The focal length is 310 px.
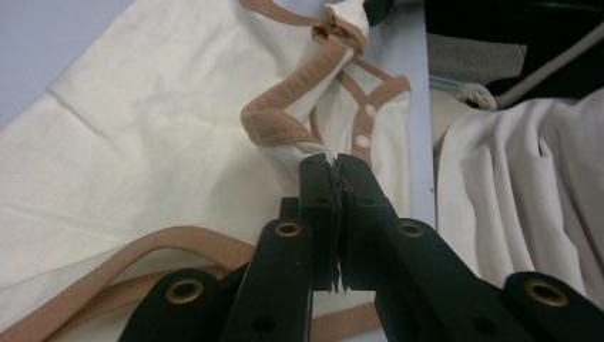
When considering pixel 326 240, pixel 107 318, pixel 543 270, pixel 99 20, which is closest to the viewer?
pixel 326 240

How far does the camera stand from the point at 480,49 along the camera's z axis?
134.2 cm

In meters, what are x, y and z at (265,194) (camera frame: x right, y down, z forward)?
(-0.019, 0.012, 0.163)

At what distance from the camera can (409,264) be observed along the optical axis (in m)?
0.061

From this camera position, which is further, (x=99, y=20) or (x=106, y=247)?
(x=99, y=20)

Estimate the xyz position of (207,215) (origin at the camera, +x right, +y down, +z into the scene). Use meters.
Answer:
(-0.047, 0.022, 0.153)

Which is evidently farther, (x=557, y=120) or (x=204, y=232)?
(x=557, y=120)

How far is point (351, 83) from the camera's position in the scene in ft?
0.738

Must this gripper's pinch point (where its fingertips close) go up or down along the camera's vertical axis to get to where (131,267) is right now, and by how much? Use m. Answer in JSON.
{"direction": "down", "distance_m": 0.031}

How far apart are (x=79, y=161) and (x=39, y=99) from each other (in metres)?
0.066

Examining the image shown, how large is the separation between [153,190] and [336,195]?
11.2cm

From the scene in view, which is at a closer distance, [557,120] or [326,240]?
[326,240]

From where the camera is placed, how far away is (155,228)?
0.147 meters

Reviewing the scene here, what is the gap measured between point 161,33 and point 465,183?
0.263 meters

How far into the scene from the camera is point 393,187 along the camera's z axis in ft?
0.563

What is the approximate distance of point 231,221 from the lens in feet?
0.500

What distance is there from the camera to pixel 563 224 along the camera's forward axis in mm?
174

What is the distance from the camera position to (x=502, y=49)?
1.355 m

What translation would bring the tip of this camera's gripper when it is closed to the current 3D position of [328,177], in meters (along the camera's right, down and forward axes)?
(-0.001, -0.006, -0.018)

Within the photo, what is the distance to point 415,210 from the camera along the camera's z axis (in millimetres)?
166

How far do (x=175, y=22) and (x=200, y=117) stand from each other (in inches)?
4.77

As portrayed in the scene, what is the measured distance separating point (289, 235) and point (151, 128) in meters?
0.149

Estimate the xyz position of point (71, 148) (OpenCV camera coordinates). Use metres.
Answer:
(-0.129, -0.013, 0.172)

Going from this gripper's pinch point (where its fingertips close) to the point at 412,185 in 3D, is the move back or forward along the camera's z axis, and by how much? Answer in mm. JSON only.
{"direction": "forward", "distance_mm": 62}

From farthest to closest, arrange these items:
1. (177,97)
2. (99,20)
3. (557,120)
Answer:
(99,20), (557,120), (177,97)

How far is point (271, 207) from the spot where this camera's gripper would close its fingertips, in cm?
5.3

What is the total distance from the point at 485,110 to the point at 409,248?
31.8 centimetres
